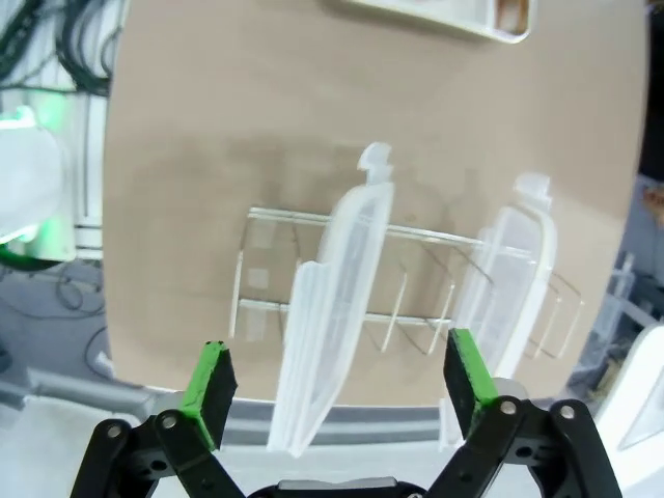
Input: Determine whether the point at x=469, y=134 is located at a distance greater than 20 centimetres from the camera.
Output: Yes
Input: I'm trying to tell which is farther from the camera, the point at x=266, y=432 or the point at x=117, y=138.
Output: The point at x=266, y=432 is more distant.
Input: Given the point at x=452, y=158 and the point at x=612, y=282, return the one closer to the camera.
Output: The closer one is the point at x=452, y=158.
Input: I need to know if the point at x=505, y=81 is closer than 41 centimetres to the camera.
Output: Yes
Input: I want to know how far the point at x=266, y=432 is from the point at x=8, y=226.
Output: It comes to 131.8 centimetres.
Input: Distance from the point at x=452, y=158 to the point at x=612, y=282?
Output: The distance is about 169.4 centimetres.
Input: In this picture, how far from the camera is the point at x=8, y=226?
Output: The point at x=8, y=226 sits about 32.2 centimetres away.
